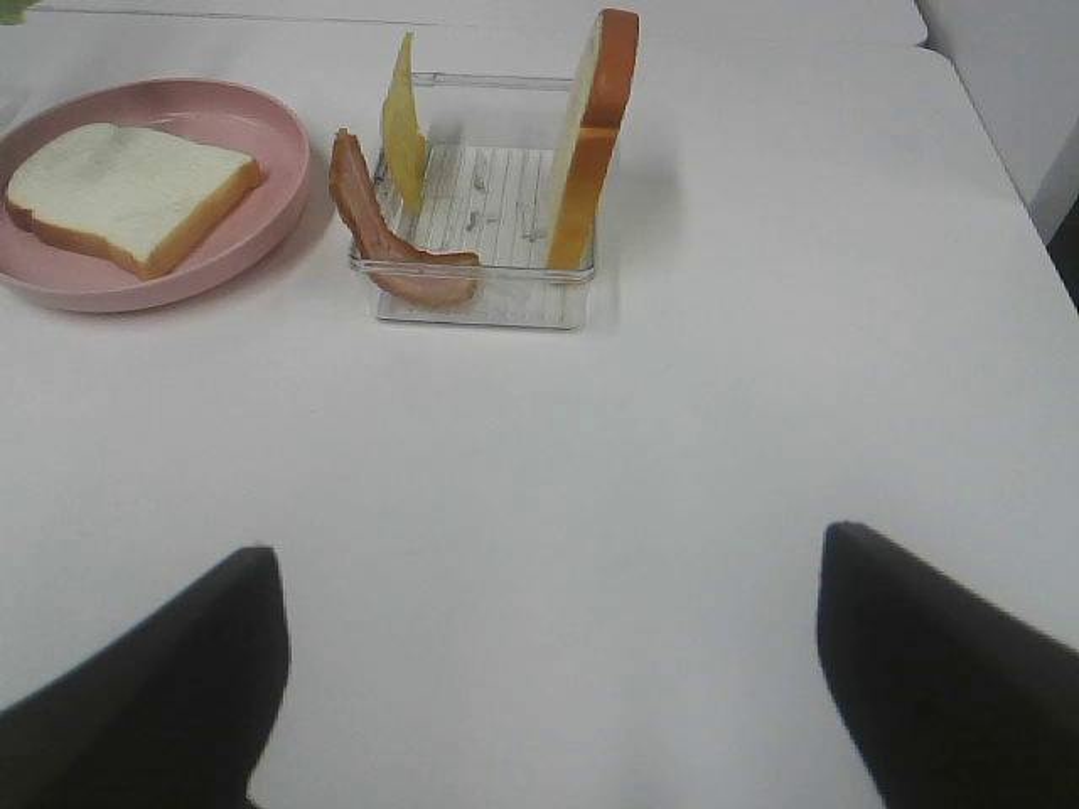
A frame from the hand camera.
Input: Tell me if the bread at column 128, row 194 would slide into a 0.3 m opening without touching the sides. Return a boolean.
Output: True
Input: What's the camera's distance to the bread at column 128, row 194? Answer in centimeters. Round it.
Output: 51 cm.
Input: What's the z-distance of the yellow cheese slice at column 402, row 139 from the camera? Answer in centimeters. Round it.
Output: 52 cm.
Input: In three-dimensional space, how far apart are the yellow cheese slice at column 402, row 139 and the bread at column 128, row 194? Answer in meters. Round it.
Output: 0.17 m.
